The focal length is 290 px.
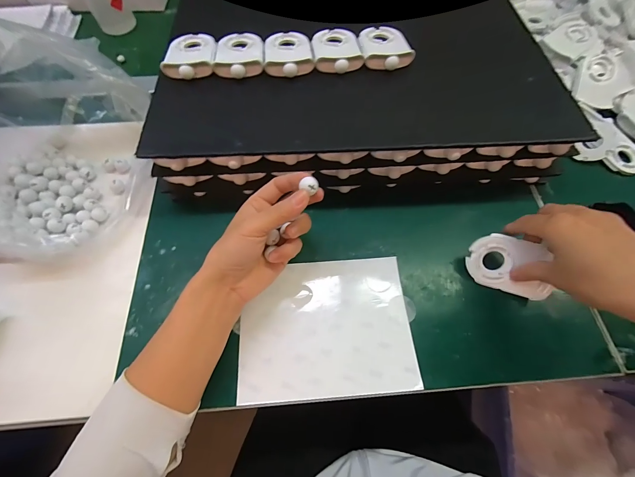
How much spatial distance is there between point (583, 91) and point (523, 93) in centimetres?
11.9

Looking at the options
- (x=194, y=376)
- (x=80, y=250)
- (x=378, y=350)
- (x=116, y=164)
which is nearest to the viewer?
(x=194, y=376)

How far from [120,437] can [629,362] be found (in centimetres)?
46.7

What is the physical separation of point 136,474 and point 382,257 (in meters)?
0.289

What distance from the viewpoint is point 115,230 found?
35.4 cm

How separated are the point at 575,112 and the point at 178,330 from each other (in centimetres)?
48.3

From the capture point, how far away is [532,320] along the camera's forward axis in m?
0.317

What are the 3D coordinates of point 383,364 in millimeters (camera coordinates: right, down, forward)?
(65, 123, 289)

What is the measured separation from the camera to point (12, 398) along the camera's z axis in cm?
30.6

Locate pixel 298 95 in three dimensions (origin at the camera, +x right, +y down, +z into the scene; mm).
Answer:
(-23, -175, 361)

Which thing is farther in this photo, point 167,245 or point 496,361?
point 167,245

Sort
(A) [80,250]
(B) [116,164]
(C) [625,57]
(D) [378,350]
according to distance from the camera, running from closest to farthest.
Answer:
(D) [378,350] < (A) [80,250] < (B) [116,164] < (C) [625,57]

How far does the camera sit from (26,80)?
1.250 feet

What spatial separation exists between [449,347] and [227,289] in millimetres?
225

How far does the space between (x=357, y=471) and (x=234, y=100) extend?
46.4cm

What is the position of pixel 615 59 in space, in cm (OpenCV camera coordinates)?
(44.2, -26.6, 43.8)

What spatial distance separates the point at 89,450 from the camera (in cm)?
22.4

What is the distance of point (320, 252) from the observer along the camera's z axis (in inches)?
13.62

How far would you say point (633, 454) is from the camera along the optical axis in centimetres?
80.8

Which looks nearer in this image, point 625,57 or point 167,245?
point 167,245

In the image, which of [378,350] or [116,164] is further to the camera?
[116,164]

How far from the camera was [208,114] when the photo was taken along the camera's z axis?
348 mm

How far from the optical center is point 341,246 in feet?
1.159
